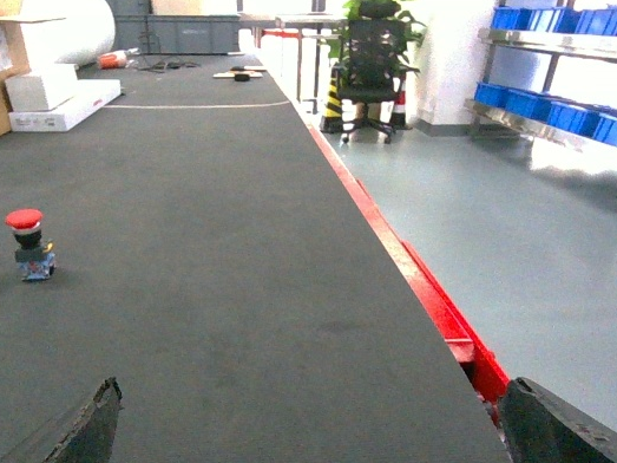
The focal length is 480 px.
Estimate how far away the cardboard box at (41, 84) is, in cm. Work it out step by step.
Physical span ≈ 9.9 cm
Opposite edges: (37, 70), (48, 108)
Apparent span = √((48 - 37)² + (108 - 70)²) = 40 px
Distance from the camera = focal length · physical span / apparent span = 480 · 9.9 / 40 = 118.8 cm
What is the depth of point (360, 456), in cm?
35.8
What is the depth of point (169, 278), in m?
0.577
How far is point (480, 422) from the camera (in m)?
0.387
